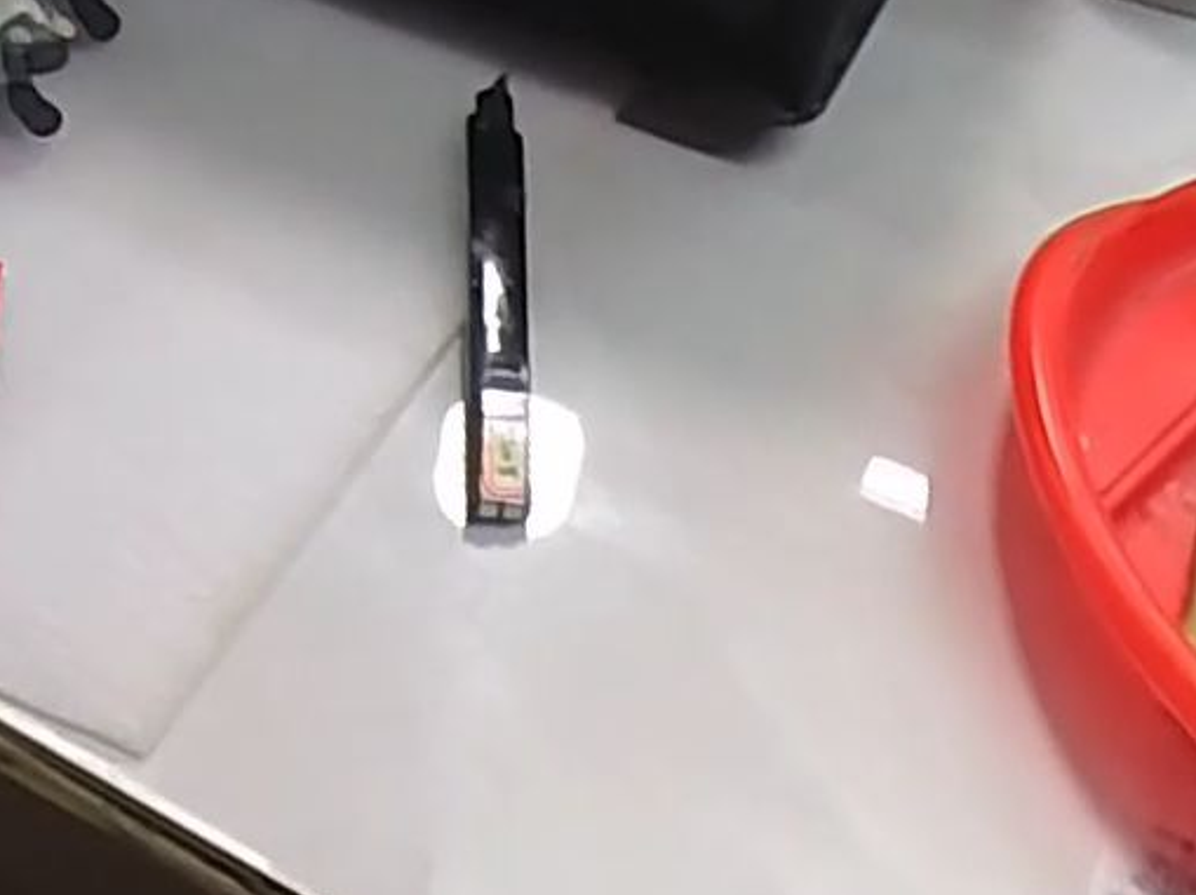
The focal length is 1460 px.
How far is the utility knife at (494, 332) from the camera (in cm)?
36.1
